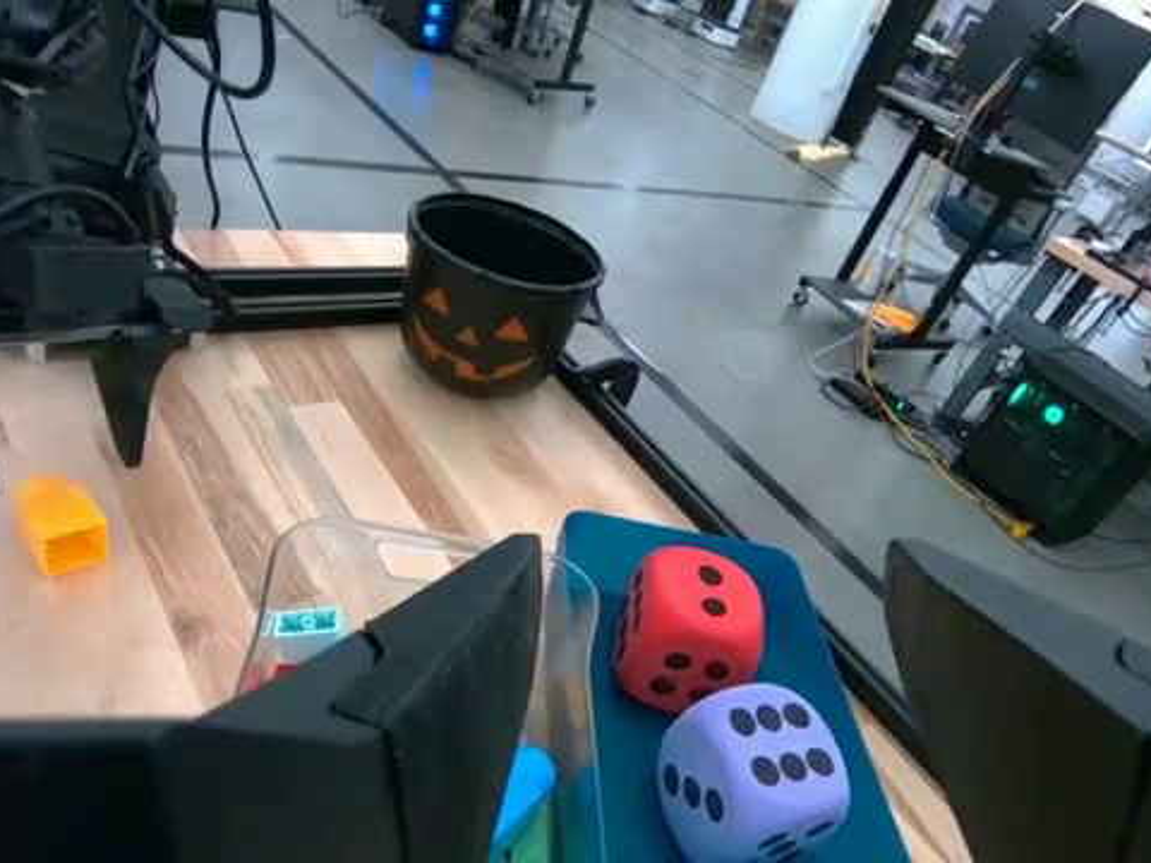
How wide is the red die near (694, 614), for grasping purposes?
Just about 95 mm.
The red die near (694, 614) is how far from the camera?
That's 484 mm.
